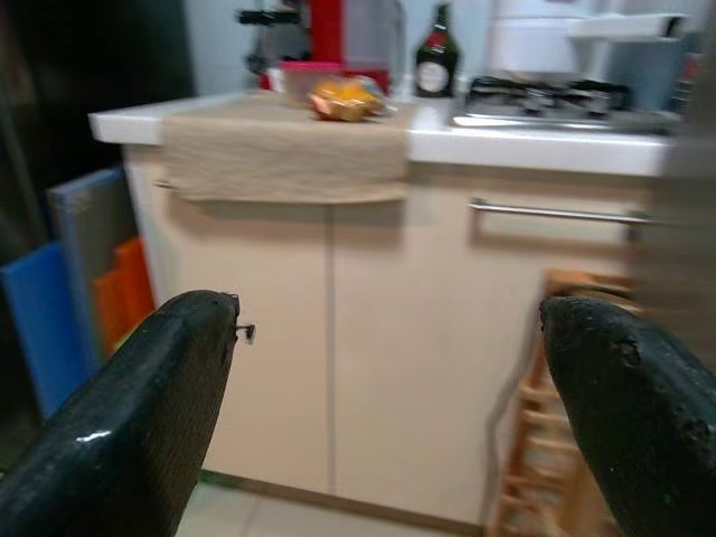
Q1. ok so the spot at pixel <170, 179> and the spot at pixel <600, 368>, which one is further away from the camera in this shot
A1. spot at pixel <170, 179>

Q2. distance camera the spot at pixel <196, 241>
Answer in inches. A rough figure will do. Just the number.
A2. 26

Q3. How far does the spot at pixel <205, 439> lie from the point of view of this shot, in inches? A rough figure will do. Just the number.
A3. 3

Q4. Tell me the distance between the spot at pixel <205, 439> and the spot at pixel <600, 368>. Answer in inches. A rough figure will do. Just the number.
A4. 3

